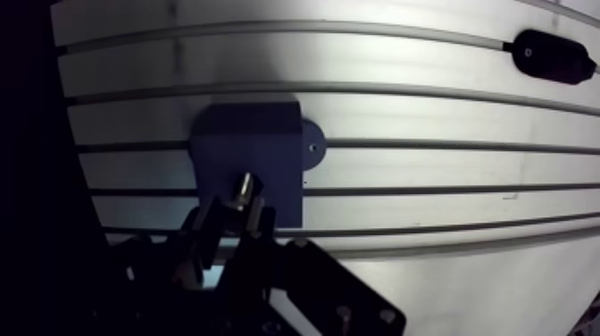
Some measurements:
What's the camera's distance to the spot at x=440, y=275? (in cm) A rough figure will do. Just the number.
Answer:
37
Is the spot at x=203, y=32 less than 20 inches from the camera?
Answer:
yes
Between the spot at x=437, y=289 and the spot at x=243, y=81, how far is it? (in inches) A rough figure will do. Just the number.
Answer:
13
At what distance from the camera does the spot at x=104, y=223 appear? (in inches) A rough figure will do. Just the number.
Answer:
13
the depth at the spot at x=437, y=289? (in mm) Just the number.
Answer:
382
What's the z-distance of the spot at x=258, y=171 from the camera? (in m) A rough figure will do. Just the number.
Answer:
0.23
